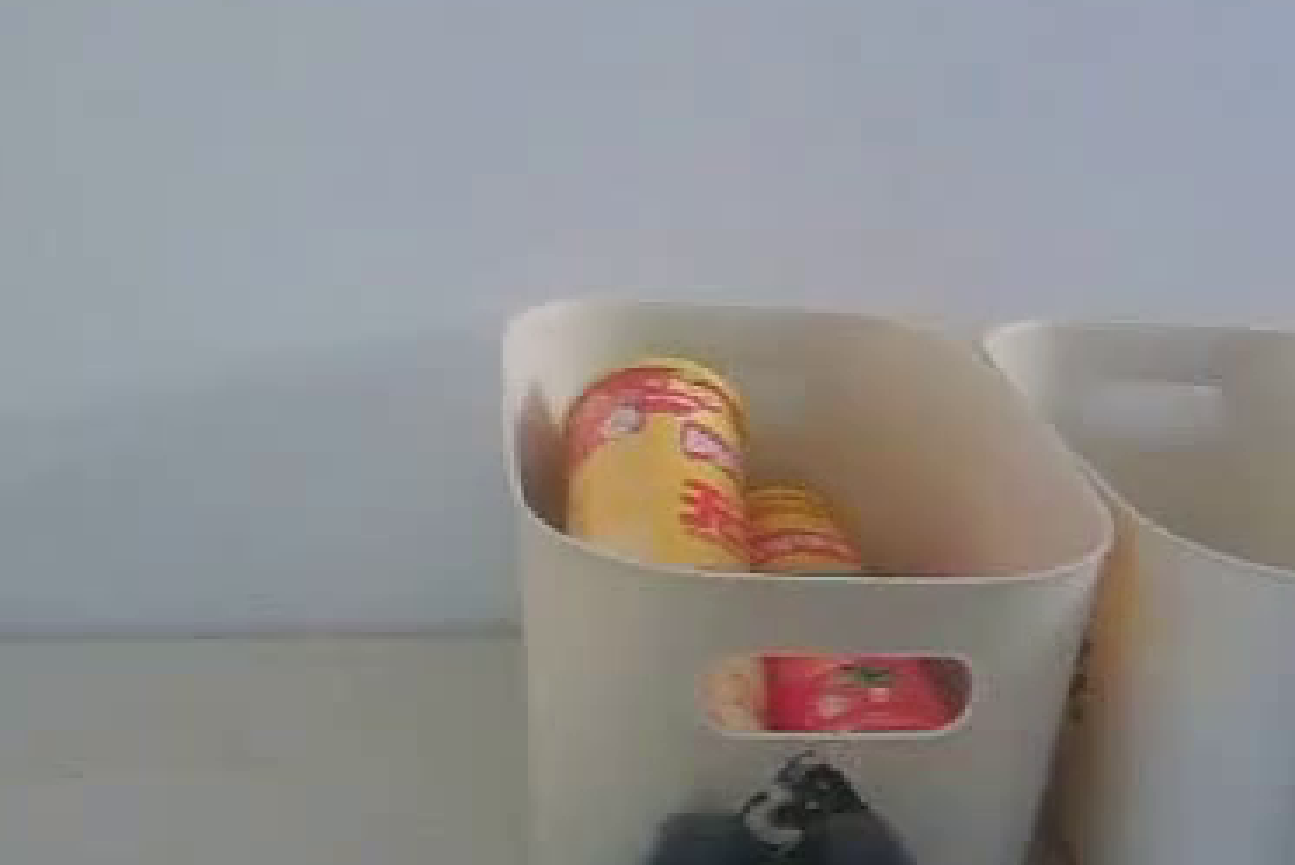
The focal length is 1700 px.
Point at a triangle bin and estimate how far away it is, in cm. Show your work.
Position in the image: (800, 602)
Edges: (524, 623), (1086, 619)
Size in pixels = sqrt((1086 - 524)**2 + (623 - 619)**2) = 562 px
Real size ~ 16.4 cm
Depth = focal length * real size / size in pixels = 1700 * 16.4 / 562 = 49.6 cm
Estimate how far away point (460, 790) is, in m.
0.629
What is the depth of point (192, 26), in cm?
60.2
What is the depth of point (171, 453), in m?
0.666
